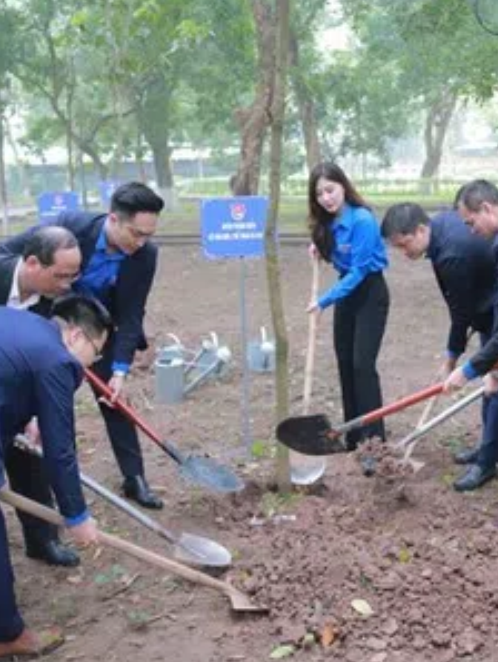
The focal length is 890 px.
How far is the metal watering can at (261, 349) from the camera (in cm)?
697.1
